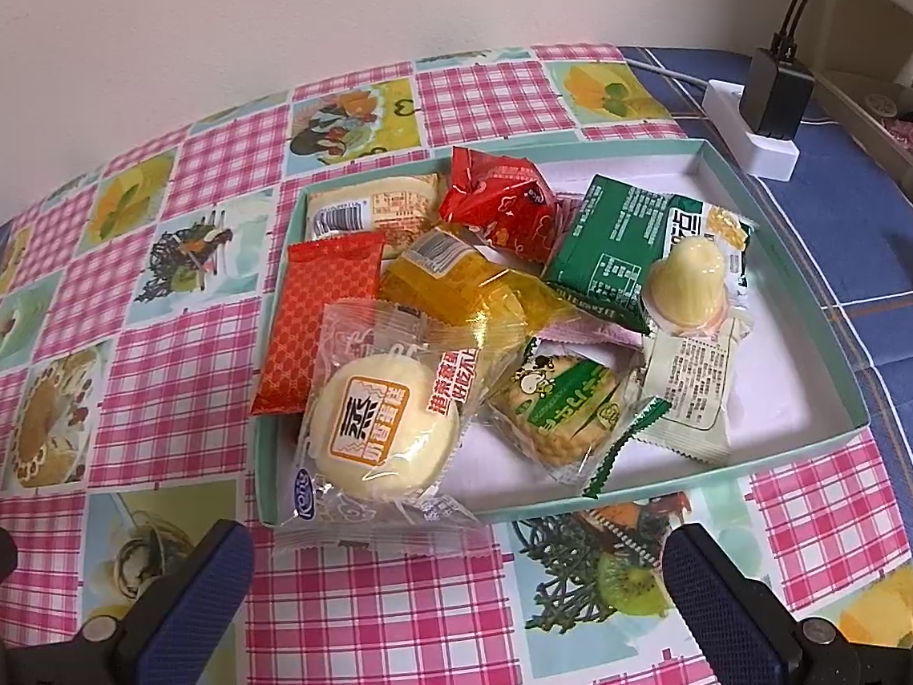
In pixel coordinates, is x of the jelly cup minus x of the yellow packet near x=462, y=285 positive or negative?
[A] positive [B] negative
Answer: [A] positive
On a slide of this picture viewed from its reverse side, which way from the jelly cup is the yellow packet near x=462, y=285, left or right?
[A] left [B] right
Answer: [B] right
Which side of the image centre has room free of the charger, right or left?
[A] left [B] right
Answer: [A] left
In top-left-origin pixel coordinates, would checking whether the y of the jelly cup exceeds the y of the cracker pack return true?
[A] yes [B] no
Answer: [B] no
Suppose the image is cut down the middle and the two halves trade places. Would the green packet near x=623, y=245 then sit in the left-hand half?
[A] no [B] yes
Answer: [B] yes
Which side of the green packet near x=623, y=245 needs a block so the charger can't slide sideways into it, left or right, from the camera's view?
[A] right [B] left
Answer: [A] right
